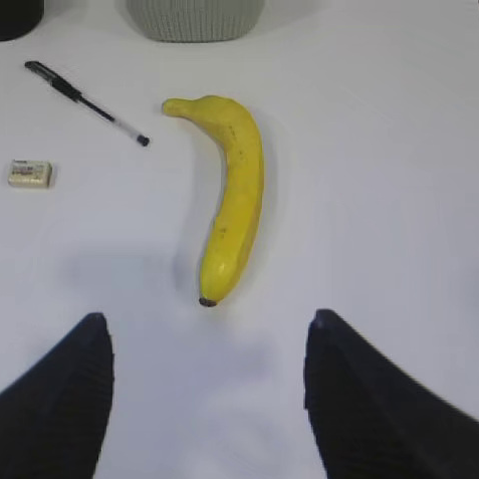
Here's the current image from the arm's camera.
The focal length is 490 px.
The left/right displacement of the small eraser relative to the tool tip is 5.8 in left.
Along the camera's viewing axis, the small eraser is 16.7 in out.
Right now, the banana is 12.6 in from the gripper tips.
